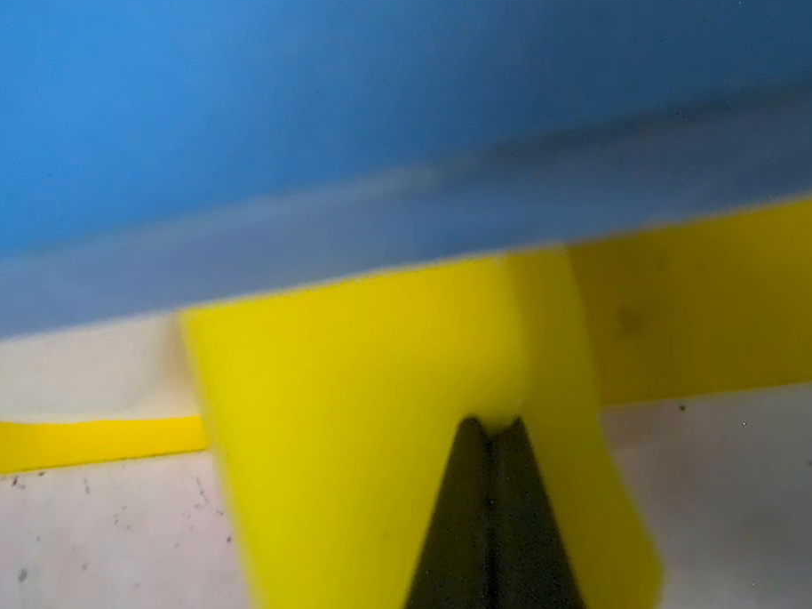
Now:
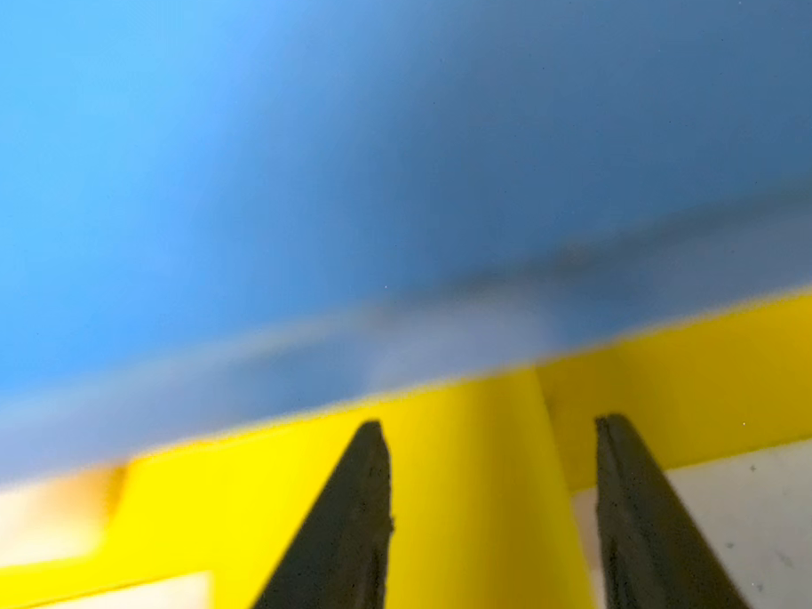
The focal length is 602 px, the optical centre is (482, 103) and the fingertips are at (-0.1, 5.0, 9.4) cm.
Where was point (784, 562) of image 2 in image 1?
out of view
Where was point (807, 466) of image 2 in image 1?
out of view
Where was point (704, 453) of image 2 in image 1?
[790, 376]
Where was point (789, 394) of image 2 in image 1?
out of view
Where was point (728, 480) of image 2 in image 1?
out of view
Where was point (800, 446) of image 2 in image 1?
out of view
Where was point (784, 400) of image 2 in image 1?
out of view
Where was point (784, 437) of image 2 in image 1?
out of view
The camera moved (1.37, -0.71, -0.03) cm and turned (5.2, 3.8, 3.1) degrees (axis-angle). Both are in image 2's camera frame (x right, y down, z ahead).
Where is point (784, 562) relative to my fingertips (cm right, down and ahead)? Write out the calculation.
Same point in image 1: out of view, so can't triangulate
Depth by eye ≈ 12.3 cm
Right of the camera ≈ 6.2 cm
Down from the camera ≈ 8.8 cm
Offset = (right, down, depth) − fingertips = (6.2, 8.8, 12.3) − (-0.1, 5.0, 9.4) = (6.3, 3.8, 2.9) cm
Is that point where the fingertips would close? no
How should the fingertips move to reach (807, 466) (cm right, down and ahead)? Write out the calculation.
Same point in image 1: out of view, so can't triangulate
Depth by eye ≈ 13.0 cm
Right of the camera ≈ 7.0 cm
Down from the camera ≈ 7.3 cm
Offset = (right, down, depth) − fingertips = (7.0, 7.3, 13.0) − (-0.1, 5.0, 9.4) = (7.1, 2.3, 3.6) cm
Is that point where the fingertips would close? no
